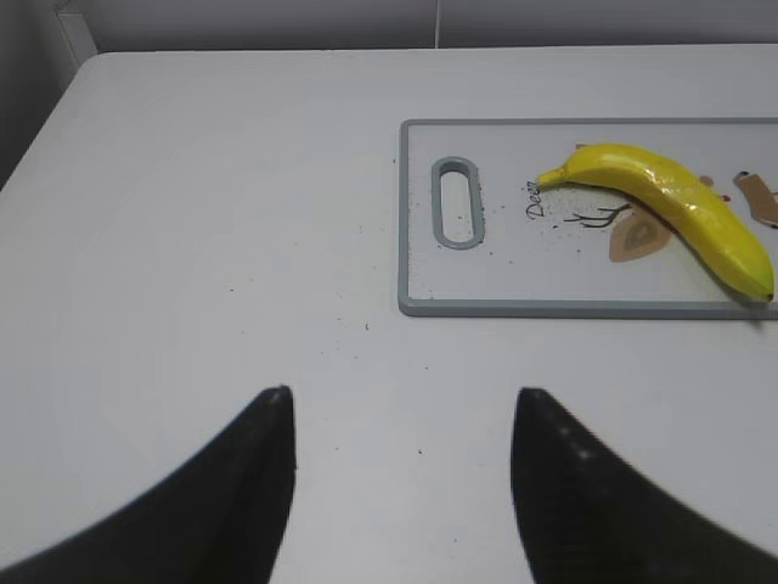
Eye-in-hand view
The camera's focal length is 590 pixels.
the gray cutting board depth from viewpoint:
44.3 centimeters
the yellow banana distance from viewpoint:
45.0 centimeters
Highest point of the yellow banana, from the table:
3.9 centimeters
